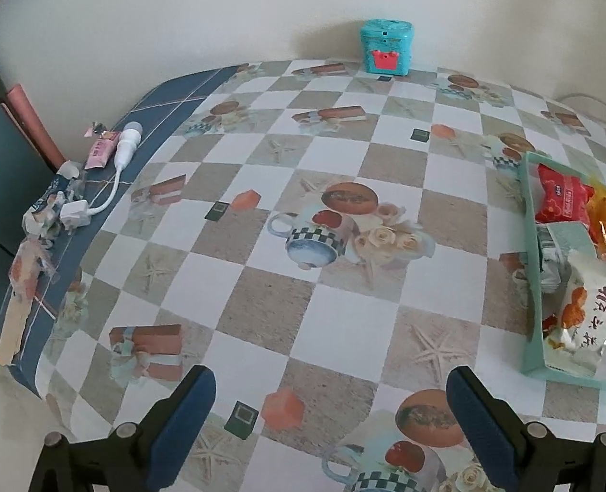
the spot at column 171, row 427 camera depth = 68 mm
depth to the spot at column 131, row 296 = 263 mm
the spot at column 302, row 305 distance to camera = 224 mm
